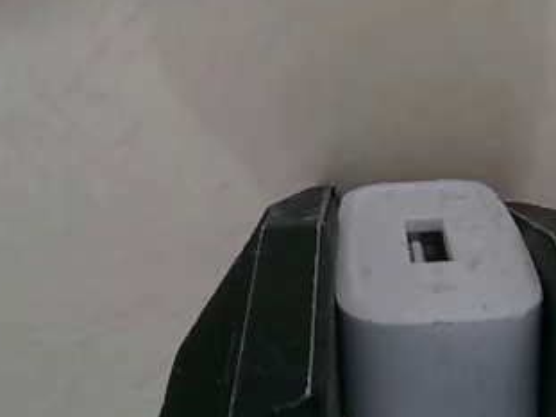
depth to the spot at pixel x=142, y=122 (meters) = 0.104
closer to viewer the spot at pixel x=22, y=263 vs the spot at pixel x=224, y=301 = spot at pixel x=224, y=301
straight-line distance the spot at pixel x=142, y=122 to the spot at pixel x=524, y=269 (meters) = 0.058
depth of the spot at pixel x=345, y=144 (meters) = 0.102
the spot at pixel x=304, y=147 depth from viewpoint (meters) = 0.103
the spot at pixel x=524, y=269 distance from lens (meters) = 0.076
